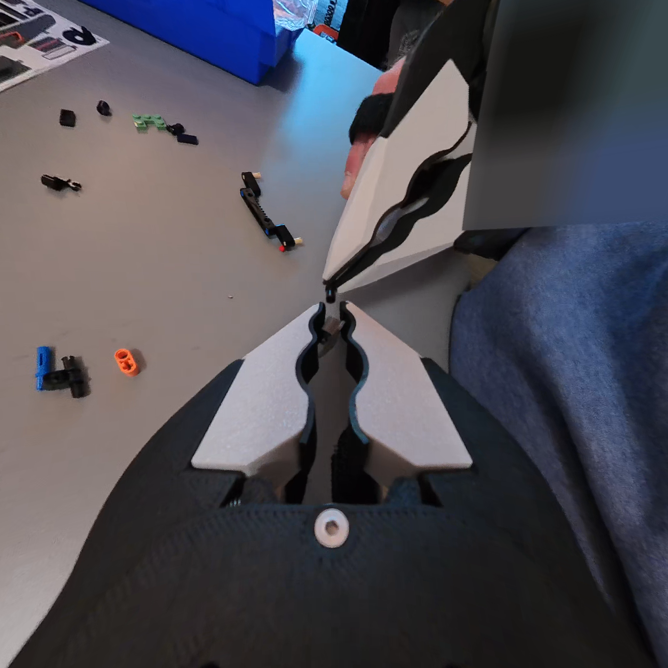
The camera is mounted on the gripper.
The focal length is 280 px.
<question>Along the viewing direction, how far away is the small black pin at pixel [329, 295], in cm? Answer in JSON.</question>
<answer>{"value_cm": 14}</answer>
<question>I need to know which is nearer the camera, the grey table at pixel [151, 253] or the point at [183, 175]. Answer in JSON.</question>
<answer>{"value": "grey table at pixel [151, 253]"}</answer>
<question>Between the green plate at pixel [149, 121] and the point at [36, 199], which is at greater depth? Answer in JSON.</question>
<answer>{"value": "green plate at pixel [149, 121]"}</answer>
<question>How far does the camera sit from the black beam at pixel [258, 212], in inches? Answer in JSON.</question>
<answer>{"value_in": 9}</answer>
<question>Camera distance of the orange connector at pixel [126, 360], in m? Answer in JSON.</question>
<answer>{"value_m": 0.16}</answer>
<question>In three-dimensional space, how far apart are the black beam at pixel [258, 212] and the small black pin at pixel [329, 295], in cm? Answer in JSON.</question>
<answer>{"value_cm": 14}</answer>
